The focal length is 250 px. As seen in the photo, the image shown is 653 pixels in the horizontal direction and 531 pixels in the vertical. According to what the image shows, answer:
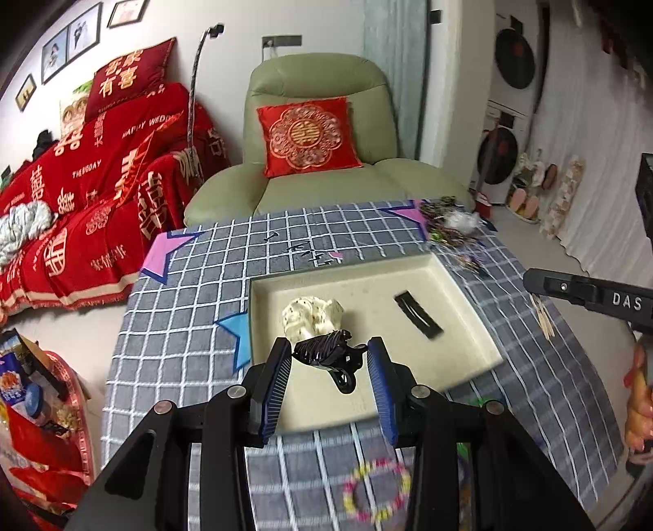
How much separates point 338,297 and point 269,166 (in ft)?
2.754

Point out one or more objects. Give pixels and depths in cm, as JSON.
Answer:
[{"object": "tray", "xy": [461, 326], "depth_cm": 32.1}]

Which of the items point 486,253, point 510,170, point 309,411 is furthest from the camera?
point 510,170

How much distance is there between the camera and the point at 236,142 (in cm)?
143.2

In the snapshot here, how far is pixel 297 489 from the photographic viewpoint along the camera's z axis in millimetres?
182

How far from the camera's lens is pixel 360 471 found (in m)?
0.195

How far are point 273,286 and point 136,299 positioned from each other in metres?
0.258

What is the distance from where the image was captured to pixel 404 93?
100.4cm

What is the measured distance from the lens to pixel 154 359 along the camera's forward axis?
27.4 cm

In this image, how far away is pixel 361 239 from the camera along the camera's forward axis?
0.460 metres

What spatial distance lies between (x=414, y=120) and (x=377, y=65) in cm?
42.8

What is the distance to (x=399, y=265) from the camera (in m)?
0.388

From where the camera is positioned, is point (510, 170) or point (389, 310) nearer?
point (389, 310)

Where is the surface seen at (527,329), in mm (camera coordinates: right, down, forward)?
(325, 81, 312)

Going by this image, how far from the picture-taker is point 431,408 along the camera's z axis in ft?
0.210

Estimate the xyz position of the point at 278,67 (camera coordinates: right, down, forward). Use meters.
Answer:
(-0.257, -1.079, 0.923)

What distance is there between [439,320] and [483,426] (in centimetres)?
29.5

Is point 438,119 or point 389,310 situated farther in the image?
point 438,119
